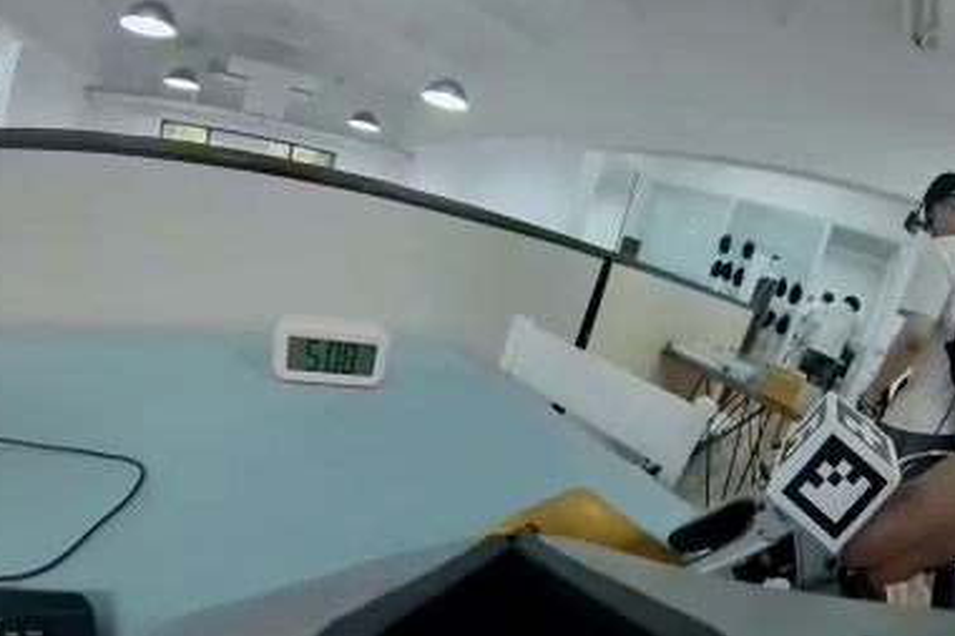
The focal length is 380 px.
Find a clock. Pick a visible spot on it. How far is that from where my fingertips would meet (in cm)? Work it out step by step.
Where the fingertips would meet: at (530, 520), depth ≈ 11.0 cm
Clock: at (317, 348), depth ≈ 42.6 cm
Forward = object depth - fingertip depth = 42.6 - 11.0 = 31.6 cm
Right of the fingertips ≈ -23.2 cm
Down from the fingertips ≈ -5.3 cm
Total distance = √(forward² + right² + down²) = √(31.6² + (-23.2)² + (-5.3)²) = 39.6 cm
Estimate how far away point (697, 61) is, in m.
2.739
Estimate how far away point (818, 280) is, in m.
3.776
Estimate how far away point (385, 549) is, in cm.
25.2
